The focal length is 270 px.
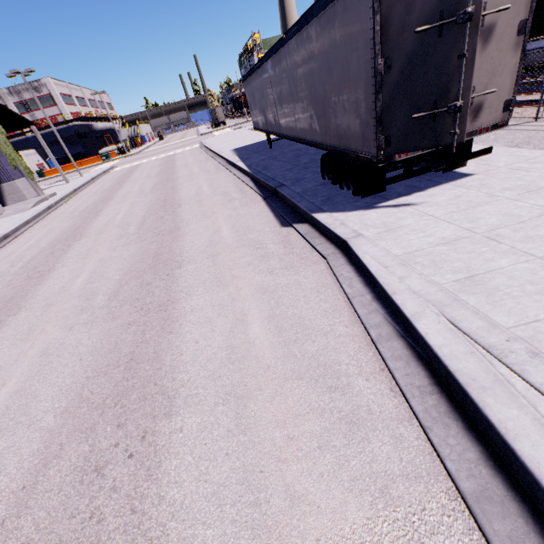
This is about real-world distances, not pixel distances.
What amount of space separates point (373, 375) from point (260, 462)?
137cm

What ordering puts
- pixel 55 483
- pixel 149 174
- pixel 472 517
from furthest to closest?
pixel 149 174, pixel 55 483, pixel 472 517

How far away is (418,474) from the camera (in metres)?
2.06

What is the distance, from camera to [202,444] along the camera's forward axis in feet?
8.64

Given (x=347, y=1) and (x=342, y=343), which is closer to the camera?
(x=342, y=343)

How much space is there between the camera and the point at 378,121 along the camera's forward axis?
183 inches

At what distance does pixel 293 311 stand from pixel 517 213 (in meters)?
3.79

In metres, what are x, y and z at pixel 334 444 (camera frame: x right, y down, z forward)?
(0.54, 1.50, 2.37)

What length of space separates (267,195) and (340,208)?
337 cm

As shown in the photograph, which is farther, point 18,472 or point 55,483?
point 18,472

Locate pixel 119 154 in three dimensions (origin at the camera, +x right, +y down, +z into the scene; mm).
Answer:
(-30939, -23872, 55156)

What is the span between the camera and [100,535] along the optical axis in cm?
221

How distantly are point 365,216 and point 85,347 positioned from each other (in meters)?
5.48

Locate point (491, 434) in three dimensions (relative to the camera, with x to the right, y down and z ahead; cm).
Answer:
(165, 122, 204)

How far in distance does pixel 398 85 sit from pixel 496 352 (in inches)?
164

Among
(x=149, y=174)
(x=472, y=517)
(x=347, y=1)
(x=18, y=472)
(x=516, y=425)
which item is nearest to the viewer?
(x=472, y=517)

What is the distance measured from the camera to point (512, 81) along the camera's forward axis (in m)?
4.80

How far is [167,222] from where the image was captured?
360 inches

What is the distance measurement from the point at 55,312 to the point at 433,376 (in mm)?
6751

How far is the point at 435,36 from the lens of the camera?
3928 millimetres

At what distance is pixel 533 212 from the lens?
4.14m

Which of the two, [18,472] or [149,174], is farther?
[149,174]

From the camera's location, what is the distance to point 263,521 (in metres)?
2.04
